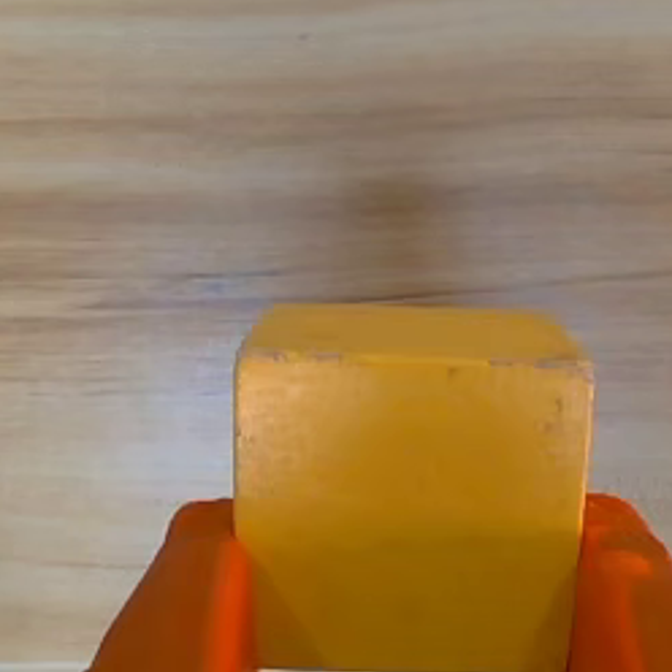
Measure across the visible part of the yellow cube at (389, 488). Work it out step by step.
True size ≈ 4.1 cm
Opposite edges: (235, 484), (582, 495)
Apparent size = sqrt((582 - 235)^2 + (495 - 484)^2) = 347 px
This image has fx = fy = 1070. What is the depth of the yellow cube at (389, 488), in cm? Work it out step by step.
Distance from the camera = focal length * true size / apparent size = 1070 * 4.1 / 347 = 12.6 cm
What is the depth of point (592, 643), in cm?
12.2
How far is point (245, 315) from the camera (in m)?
0.26
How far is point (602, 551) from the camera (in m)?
0.13
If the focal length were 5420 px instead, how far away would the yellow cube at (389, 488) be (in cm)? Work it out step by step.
Distance from the camera = focal length * true size / apparent size = 5420 * 4.1 / 347 = 64.0 cm
